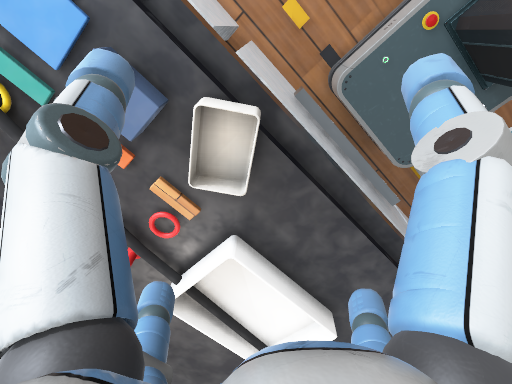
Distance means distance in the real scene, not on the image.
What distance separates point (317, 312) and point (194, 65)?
19.68 inches

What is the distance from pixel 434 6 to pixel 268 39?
0.554 meters

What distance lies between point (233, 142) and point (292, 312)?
0.401 m

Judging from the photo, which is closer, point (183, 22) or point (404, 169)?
point (183, 22)

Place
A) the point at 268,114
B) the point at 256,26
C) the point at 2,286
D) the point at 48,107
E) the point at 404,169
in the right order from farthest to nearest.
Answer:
the point at 404,169 → the point at 256,26 → the point at 268,114 → the point at 48,107 → the point at 2,286

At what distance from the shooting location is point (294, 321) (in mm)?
647

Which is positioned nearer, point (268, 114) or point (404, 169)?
point (268, 114)

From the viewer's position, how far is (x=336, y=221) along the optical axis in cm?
52.0

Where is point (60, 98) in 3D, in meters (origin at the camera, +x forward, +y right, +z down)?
(0.082, -0.055, -0.026)

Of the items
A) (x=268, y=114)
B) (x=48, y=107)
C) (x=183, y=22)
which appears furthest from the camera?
(x=268, y=114)

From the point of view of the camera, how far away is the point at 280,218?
1.711 ft

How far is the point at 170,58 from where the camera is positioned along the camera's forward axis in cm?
39.8

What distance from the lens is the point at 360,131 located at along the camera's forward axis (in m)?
1.300

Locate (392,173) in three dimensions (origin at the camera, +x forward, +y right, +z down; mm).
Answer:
(1394, 654, -89)

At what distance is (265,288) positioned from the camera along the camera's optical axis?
599mm

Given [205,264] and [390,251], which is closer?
[205,264]

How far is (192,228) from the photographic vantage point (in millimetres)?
540

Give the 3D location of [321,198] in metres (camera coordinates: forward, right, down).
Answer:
(0.498, 0.112, 0.011)

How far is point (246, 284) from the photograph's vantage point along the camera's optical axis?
1.954 feet

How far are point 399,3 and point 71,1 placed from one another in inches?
44.06

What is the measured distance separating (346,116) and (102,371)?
1.344m

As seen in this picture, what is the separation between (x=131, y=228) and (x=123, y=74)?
0.485 metres

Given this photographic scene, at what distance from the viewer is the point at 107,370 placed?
0.045 meters
